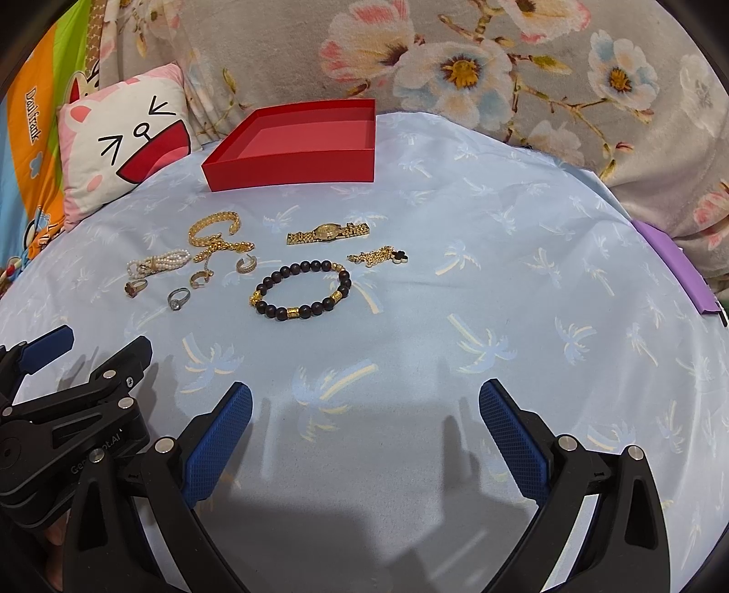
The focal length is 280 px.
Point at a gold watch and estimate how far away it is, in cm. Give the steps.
Pixel: (330, 231)
Edges: (287, 238), (367, 225)
Apparent size = sqrt((367 - 287)**2 + (238 - 225)**2) = 81 px
Real size ~ 7.5 cm
Depth = focal length * real size / apparent size = 280 * 7.5 / 81 = 25.9 cm
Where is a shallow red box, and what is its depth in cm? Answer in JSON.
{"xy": [315, 141], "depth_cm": 42.2}
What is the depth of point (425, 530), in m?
0.094
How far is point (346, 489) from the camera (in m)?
0.109
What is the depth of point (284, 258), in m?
0.226
